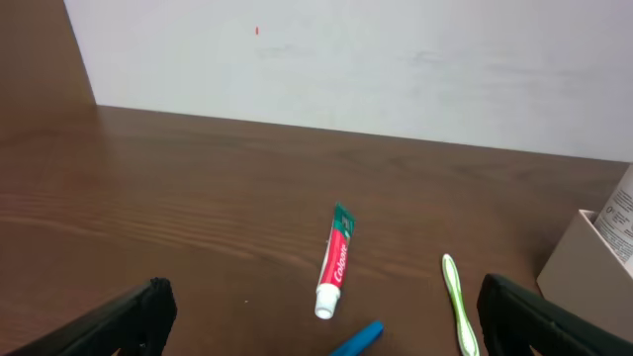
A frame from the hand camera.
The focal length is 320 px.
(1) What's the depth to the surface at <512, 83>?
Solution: Approximately 53.3 cm.
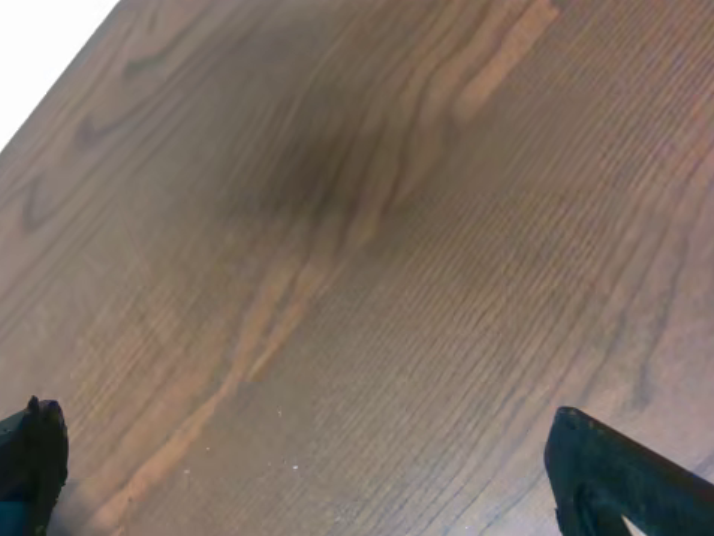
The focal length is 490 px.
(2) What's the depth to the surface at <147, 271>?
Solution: Approximately 36.6 cm.
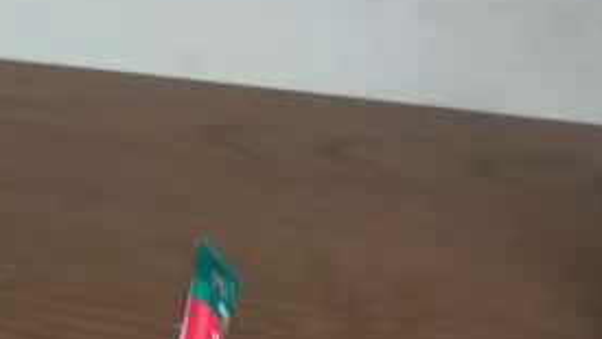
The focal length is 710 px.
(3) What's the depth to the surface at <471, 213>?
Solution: Approximately 49.7 cm.
